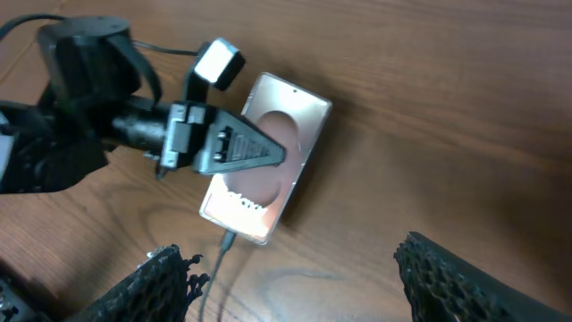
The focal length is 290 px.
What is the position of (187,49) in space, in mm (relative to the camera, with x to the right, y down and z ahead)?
(-183, -210, 550)

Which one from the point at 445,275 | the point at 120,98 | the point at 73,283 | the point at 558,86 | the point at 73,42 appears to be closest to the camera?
the point at 445,275

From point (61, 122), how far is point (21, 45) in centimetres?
71.9

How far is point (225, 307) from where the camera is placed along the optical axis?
343 millimetres

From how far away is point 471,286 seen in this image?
0.201ft

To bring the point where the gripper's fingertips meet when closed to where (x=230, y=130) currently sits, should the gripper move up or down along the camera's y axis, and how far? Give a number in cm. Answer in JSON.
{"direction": "up", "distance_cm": 6.2}

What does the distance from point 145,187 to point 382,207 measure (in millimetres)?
348

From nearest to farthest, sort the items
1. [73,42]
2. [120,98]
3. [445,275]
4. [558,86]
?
[445,275]
[73,42]
[120,98]
[558,86]

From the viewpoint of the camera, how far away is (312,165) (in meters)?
0.382

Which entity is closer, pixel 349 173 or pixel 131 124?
pixel 131 124

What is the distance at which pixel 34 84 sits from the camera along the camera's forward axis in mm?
650

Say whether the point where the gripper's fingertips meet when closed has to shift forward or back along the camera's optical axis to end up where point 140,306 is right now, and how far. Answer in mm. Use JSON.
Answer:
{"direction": "back", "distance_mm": 23}

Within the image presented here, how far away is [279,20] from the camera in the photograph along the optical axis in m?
0.507

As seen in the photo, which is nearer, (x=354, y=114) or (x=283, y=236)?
(x=283, y=236)

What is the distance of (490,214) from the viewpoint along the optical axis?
0.989ft

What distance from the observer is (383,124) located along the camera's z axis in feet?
1.229

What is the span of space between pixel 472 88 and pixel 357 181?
0.184 meters

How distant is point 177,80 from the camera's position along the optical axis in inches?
20.62

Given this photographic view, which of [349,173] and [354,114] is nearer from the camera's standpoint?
[349,173]

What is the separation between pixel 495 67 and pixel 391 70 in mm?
123

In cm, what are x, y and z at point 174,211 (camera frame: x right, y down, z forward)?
(-15.6, 7.4, 41.6)

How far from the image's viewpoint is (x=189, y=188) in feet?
1.389

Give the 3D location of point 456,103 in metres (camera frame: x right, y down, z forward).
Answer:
(0.215, -0.070, 0.358)

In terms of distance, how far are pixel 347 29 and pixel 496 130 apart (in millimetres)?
256

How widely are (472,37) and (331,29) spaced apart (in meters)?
0.198

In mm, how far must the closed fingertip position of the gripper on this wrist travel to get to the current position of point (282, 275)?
263

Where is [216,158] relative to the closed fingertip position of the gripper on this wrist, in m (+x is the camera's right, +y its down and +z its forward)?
(-0.061, -0.036, 0.171)
